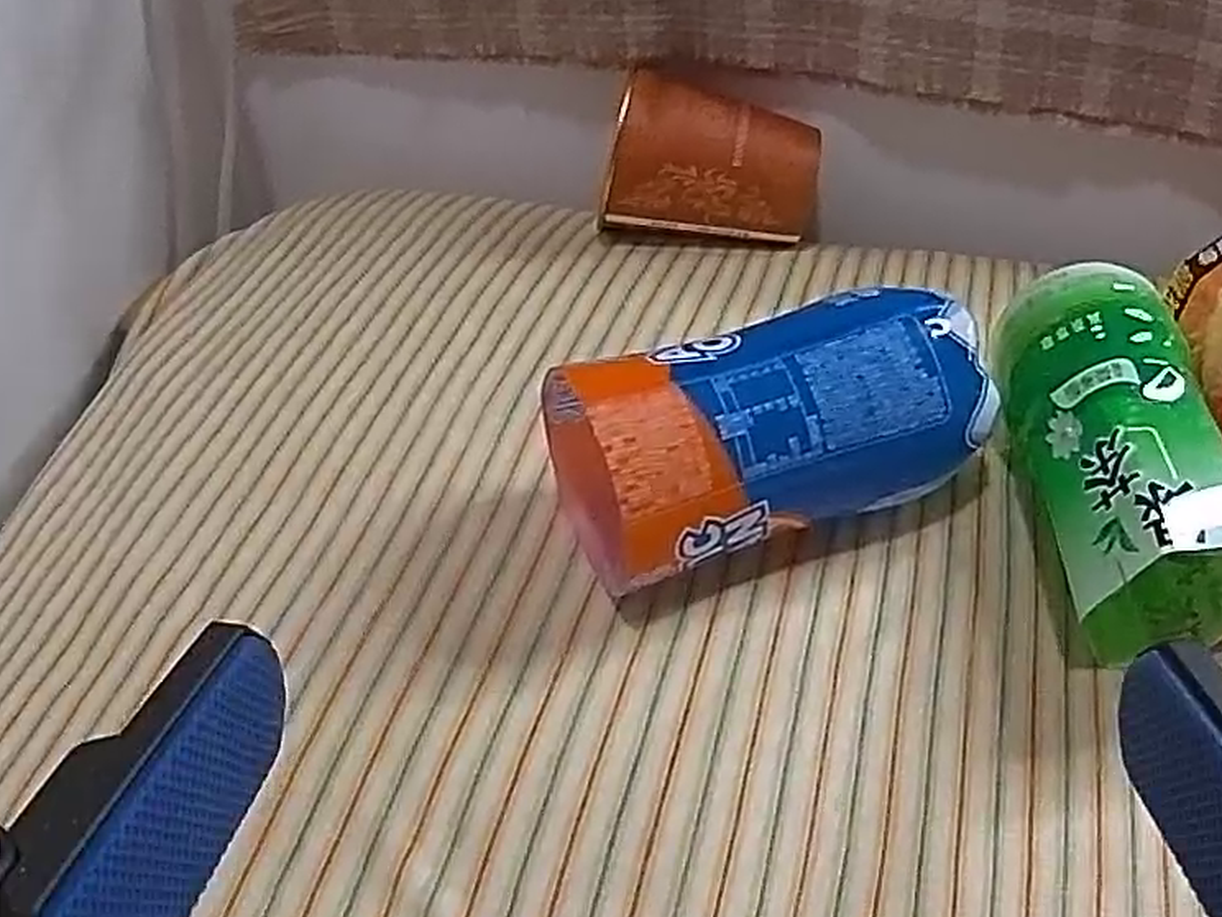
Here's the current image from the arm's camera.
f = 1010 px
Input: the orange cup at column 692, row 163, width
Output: The physical width of the orange cup at column 692, row 163 comes out to 57 mm.
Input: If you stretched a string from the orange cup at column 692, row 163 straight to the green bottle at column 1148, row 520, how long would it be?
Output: Measured in 3D, the distance from the orange cup at column 692, row 163 to the green bottle at column 1148, row 520 is 228 mm.
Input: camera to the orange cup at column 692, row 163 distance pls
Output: The camera is separated from the orange cup at column 692, row 163 by 394 mm.
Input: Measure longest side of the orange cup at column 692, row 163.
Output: Physically, the orange cup at column 692, row 163 is about 84 mm in length.
